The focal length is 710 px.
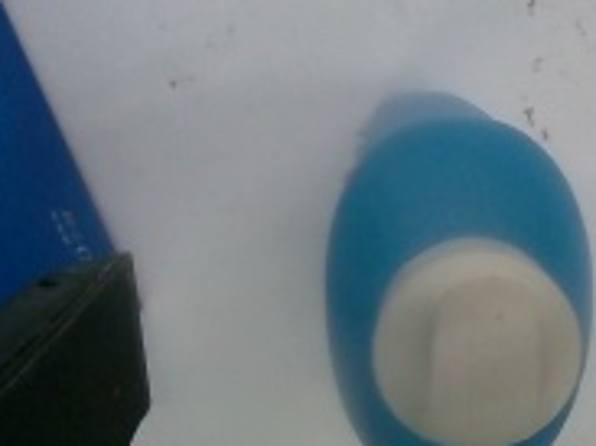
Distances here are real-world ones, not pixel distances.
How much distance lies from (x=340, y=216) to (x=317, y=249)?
16.4 centimetres

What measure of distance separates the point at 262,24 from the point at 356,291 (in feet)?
0.60

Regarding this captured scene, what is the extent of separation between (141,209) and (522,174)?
20.6 cm

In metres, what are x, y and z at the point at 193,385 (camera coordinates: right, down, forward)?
(-0.045, 0.072, 0.317)

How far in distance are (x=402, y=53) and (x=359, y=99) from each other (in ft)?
0.08

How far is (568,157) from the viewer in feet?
0.92

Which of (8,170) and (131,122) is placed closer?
(8,170)

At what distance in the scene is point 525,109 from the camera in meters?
0.28

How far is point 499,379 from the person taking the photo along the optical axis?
0.10m

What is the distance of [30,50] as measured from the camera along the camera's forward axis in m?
0.30

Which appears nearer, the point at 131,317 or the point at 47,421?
the point at 47,421

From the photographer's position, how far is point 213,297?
0.31m

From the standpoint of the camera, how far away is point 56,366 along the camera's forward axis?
0.08m

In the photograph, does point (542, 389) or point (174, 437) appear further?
point (174, 437)

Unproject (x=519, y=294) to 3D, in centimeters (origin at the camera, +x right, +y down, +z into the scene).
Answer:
(3.1, 1.0, 9.5)

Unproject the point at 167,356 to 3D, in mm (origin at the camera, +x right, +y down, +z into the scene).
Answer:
(-55, 58, 315)

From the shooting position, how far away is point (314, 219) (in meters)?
0.30

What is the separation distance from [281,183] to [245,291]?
4.9cm

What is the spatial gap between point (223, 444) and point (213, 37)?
176mm

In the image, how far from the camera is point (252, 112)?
0.29 m

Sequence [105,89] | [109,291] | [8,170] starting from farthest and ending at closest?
[105,89] → [8,170] → [109,291]

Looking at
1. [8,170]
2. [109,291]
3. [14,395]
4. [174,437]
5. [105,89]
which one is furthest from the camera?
[174,437]

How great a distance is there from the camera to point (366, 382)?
0.13 meters
